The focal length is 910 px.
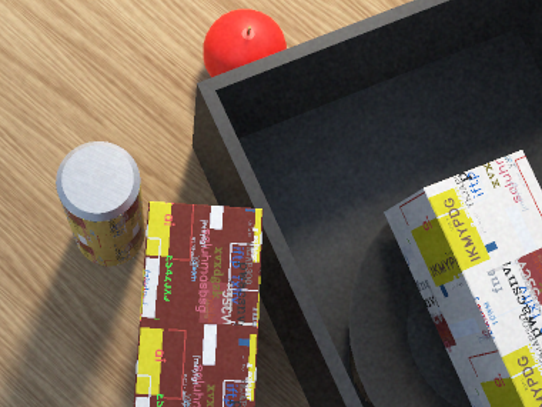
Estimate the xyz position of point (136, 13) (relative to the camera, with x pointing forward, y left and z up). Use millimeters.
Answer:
(752, 111, 156)

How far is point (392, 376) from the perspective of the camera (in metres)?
0.67

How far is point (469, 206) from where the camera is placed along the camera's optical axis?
629 mm

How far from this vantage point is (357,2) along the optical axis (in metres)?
0.78

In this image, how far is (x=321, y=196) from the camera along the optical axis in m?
0.72

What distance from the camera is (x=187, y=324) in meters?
0.47

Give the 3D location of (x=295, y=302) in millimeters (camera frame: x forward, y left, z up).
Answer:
(580, -16, -63)

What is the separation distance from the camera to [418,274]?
0.66 metres

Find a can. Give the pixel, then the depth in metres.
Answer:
(103, 202), 0.565 metres

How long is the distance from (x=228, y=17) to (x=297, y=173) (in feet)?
0.43

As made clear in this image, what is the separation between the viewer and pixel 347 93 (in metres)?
0.74

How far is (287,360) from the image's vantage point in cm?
68.3

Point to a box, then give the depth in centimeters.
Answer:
(505, 292), 62.0 centimeters
